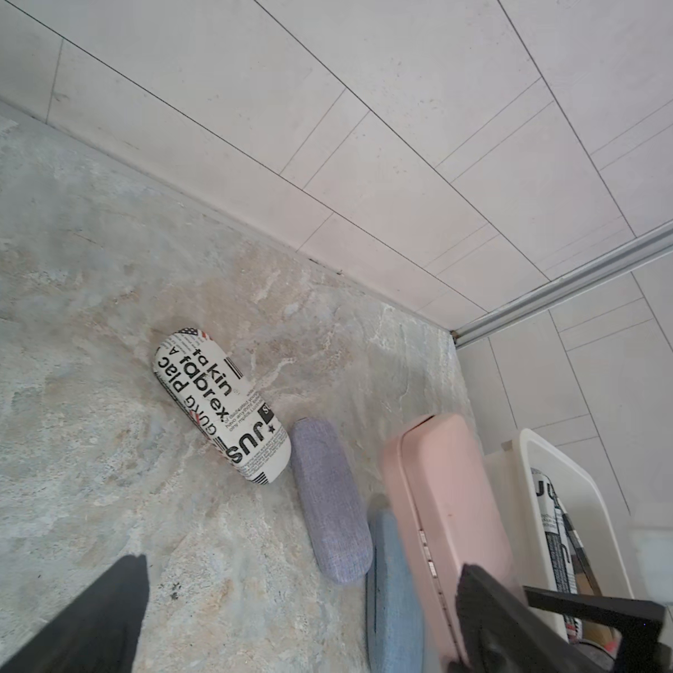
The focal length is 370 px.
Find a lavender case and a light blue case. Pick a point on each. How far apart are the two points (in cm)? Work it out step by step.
Lavender case: pixel (330, 501), depth ≈ 37.6 cm
Light blue case: pixel (389, 582), depth ≈ 39.5 cm
Difference in the image plane ≈ 10.8 cm
Depth difference = 39.5 - 37.6 = 1.9 cm
Straight-line distance = sqrt(difference in the image plane^2 + depth difference^2) = sqrt(10.8^2 + 1.9^2) = 11.0 cm
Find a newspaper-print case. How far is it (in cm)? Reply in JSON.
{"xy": [222, 408], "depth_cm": 33.6}
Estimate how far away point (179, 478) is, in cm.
32.1
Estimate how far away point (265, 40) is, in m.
0.348
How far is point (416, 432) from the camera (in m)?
0.235
